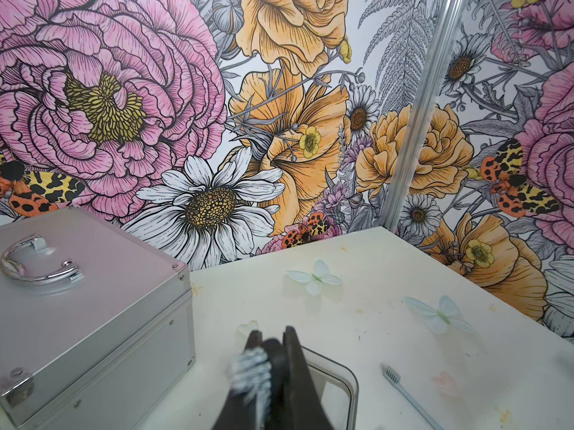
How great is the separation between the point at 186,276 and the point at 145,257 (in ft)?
0.177

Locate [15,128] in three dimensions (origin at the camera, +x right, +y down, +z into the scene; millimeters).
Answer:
(-360, -107, 296)

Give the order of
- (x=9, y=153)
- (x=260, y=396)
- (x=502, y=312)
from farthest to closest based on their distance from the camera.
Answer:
(x=502, y=312) > (x=9, y=153) > (x=260, y=396)

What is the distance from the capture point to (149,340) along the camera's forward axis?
0.814 feet

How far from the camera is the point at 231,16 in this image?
1.232 ft

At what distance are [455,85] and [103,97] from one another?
0.750 meters

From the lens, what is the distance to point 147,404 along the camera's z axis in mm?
275

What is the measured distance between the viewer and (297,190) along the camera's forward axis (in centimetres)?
58.7

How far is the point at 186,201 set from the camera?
0.454 m

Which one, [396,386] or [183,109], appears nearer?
[396,386]

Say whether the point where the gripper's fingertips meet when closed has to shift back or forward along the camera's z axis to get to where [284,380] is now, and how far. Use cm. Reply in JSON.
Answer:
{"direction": "back", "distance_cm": 2.2}

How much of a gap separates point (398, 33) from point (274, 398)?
70.0cm

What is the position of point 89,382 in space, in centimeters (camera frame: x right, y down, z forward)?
(-16.7, 13.2, 19.8)

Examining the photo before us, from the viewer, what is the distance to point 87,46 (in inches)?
11.92

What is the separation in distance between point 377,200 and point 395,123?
216 mm

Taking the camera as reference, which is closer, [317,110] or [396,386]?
[396,386]

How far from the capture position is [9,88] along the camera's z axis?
0.280m

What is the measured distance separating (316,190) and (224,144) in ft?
0.864

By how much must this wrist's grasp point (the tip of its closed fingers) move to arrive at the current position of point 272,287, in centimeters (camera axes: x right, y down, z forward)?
(-2.7, 9.0, 39.6)

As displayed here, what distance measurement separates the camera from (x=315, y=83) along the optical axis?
49.7 cm

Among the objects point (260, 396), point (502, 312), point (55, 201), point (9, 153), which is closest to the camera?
point (260, 396)

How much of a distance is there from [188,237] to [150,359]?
258mm

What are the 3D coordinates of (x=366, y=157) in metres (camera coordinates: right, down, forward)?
(0.211, -0.147, 0.661)

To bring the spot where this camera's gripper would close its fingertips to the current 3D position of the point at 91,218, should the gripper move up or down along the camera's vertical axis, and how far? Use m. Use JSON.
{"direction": "up", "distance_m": 0.043}

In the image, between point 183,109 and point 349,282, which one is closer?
point 183,109

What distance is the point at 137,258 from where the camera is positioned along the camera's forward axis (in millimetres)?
274

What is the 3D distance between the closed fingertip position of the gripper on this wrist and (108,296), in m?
0.211
